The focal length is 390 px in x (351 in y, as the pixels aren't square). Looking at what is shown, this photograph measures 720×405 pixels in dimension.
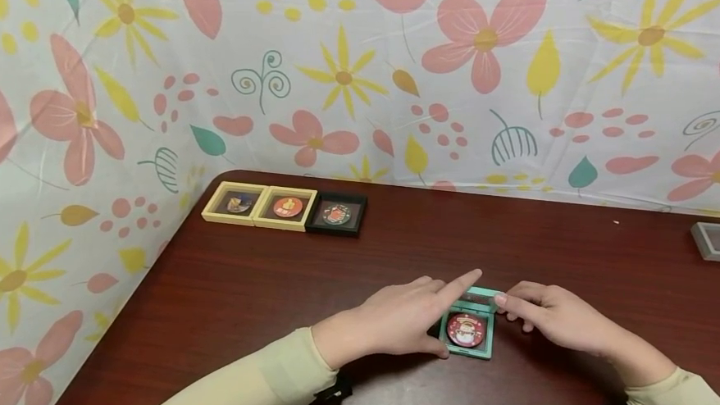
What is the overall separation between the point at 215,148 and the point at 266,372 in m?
0.494

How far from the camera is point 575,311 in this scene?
41.6cm

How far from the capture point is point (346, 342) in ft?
1.349

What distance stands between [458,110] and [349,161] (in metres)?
0.222

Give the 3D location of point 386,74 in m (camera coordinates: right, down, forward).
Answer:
(0.037, -0.191, 0.538)

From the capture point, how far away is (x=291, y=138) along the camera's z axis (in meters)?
0.692

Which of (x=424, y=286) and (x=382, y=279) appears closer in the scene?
(x=424, y=286)

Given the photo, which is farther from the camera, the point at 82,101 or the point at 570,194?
the point at 570,194

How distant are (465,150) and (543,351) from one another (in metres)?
0.349

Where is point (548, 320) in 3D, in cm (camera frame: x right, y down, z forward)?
(21.8, 15.1, 42.4)

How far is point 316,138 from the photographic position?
67.4cm

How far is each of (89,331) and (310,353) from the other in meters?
0.322

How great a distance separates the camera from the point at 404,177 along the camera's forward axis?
0.706 m

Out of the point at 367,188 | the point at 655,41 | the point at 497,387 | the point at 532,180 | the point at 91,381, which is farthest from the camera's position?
the point at 367,188

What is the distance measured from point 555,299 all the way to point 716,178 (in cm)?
37.1

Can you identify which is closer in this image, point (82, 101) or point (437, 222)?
point (82, 101)

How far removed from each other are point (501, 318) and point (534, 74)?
0.364 m

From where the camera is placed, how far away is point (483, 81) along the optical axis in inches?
20.29

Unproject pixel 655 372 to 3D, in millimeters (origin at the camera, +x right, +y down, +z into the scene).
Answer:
(305, 195, 365)

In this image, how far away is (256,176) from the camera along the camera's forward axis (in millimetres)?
763

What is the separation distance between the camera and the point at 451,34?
476 mm

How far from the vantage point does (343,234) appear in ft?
2.174

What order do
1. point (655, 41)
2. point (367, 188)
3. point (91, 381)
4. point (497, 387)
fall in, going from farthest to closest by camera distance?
point (367, 188) → point (91, 381) → point (497, 387) → point (655, 41)
